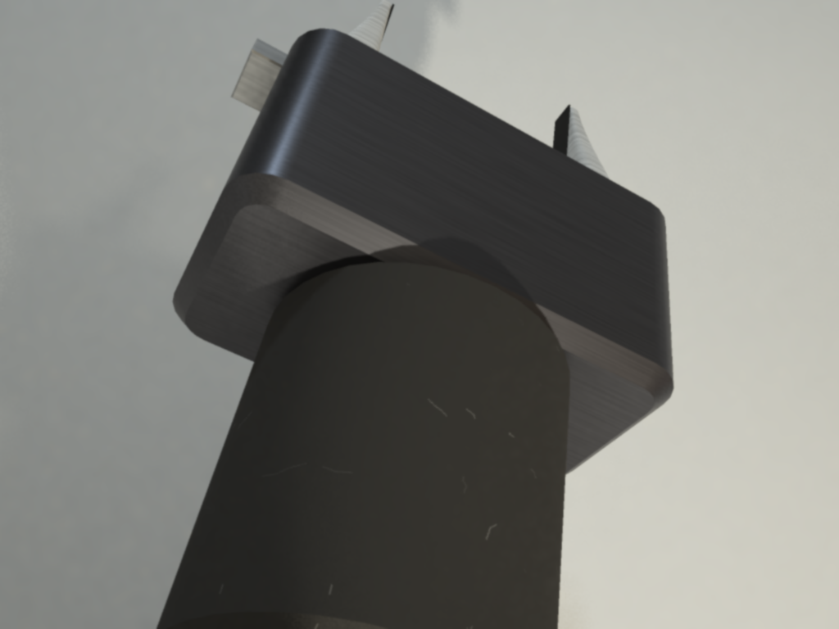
farther from viewpoint the spot at pixel [710, 398] vs the spot at pixel [71, 6]:
The spot at pixel [71, 6].
the spot at pixel [363, 212] distance from lens:
0.169 m.
the spot at pixel [274, 62] camera range:
0.214 m.
the spot at pixel [596, 404]/the spot at pixel [536, 441] closer to camera:
The spot at pixel [536, 441].
